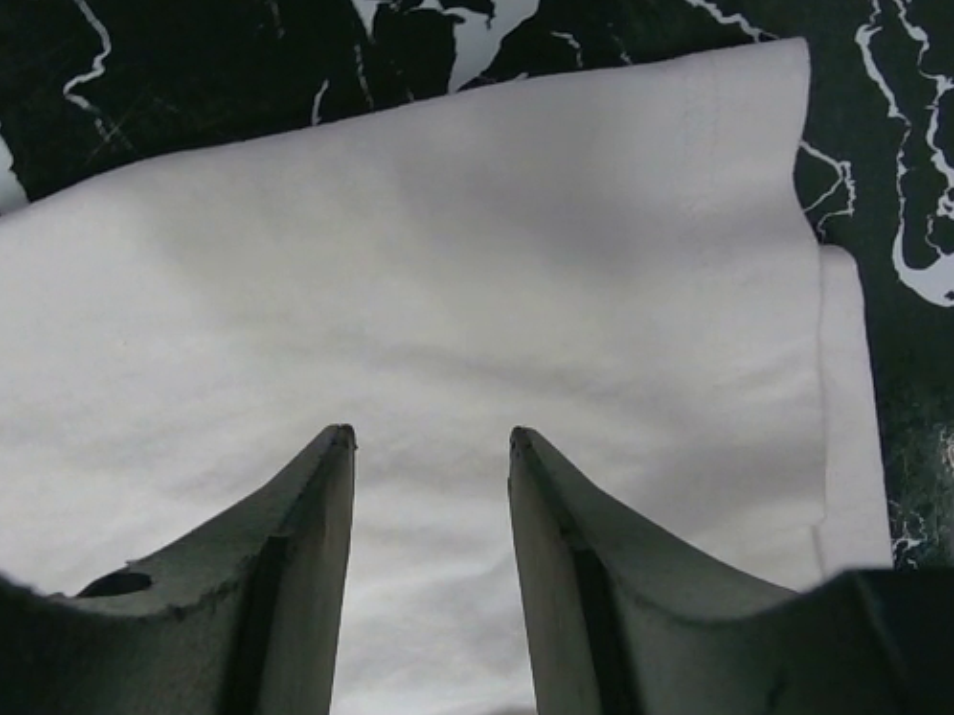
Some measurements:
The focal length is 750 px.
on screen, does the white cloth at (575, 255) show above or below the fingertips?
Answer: In the photo, the white cloth at (575, 255) is above the fingertips.
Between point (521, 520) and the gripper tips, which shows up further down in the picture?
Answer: In the picture, point (521, 520) appears further down.
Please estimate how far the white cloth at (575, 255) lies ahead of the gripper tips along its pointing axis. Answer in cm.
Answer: I'd say 5.6 cm.
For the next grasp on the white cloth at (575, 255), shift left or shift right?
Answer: Right, that's it.
